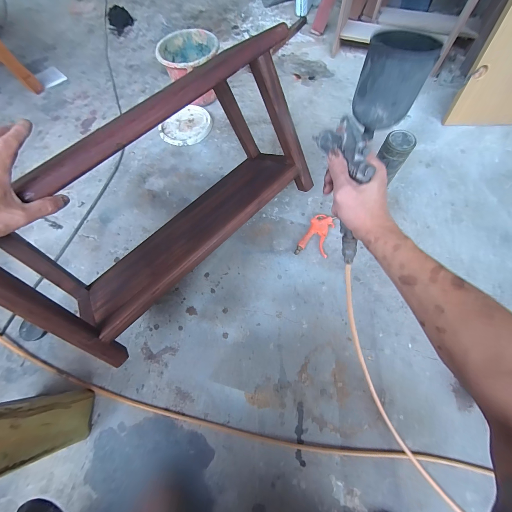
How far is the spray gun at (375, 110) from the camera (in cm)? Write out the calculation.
Edge pixels: (441, 44), (341, 231)
Real span ≈ 30.1 cm
Span in pixels = √((441 − 341)² + (231 − 44)²) = 212 px
Focal length ≈ 240 px
Distance = focal length × real span / span in pixels = 240 × 30.1 / 212 = 34.1 cm
